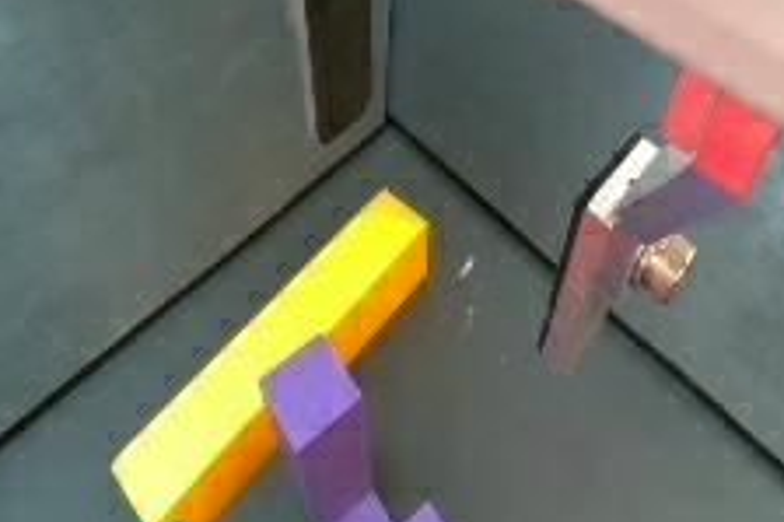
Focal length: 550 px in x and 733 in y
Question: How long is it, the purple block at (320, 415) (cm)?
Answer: 6.6 cm

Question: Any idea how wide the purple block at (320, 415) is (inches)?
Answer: 1.3 in

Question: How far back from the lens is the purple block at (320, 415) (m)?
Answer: 0.208 m

